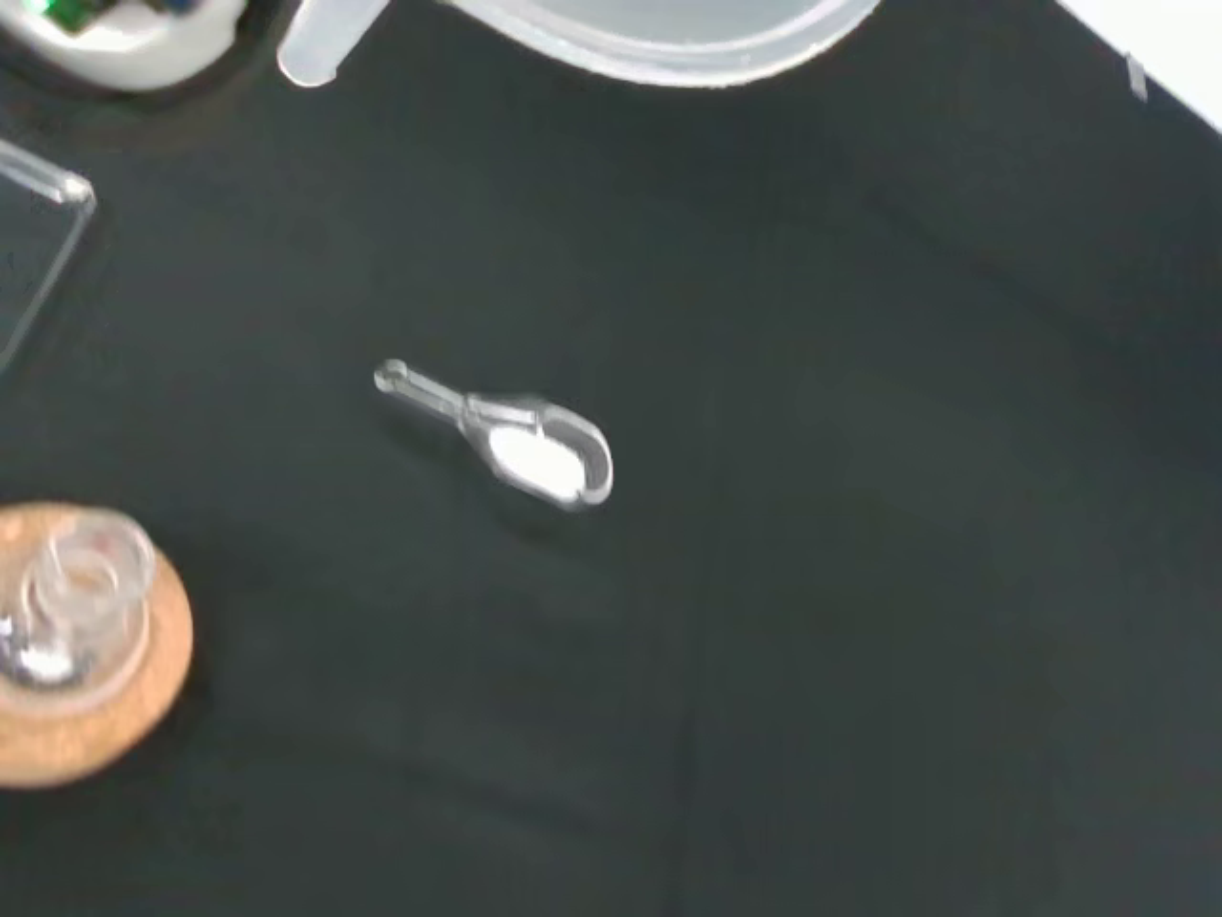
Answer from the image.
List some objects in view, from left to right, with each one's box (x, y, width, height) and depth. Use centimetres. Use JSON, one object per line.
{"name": "round cork stand", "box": [0, 504, 193, 285], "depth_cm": 32.6}
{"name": "clear glass dish", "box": [0, 139, 95, 234], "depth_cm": 41.3}
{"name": "small clear glass flask", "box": [0, 510, 157, 204], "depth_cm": 30.4}

